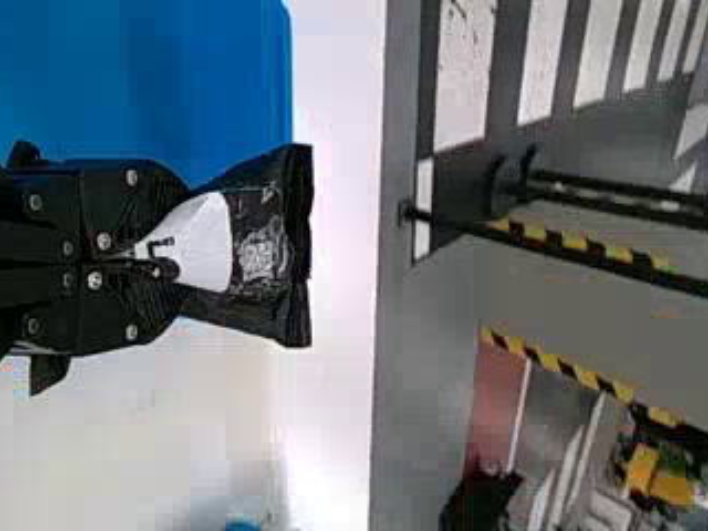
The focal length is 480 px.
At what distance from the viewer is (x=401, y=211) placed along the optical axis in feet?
6.086

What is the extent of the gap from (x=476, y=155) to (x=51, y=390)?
2090 mm

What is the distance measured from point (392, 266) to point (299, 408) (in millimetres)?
1449

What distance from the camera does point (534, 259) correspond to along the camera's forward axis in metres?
2.385

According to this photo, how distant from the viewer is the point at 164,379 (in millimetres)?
361

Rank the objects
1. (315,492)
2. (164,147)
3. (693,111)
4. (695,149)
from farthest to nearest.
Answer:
1. (695,149)
2. (693,111)
3. (315,492)
4. (164,147)

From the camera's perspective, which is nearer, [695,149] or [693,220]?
[693,220]

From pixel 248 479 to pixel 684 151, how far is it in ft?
23.030

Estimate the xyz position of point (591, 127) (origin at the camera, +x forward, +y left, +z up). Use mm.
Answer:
(3205, -1579, 922)

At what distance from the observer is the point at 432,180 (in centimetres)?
196.0

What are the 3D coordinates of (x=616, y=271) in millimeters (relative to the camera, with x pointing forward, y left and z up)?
(1400, -758, -16)

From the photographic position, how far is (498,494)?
3.094 meters

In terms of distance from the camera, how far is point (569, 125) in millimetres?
2909

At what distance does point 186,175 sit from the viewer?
325 millimetres

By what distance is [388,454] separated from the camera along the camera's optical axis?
235.8cm

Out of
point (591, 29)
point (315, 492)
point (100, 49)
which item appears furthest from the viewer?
point (591, 29)

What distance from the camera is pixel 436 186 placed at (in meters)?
1.994

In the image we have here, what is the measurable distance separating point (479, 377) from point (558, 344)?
0.637 metres

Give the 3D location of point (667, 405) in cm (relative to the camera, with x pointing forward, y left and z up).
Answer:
(216.8, -140.1, -63.1)

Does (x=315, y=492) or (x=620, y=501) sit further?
(x=620, y=501)

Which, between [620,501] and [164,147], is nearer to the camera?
[164,147]

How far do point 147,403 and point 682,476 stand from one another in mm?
10023

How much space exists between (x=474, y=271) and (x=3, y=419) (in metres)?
2.350
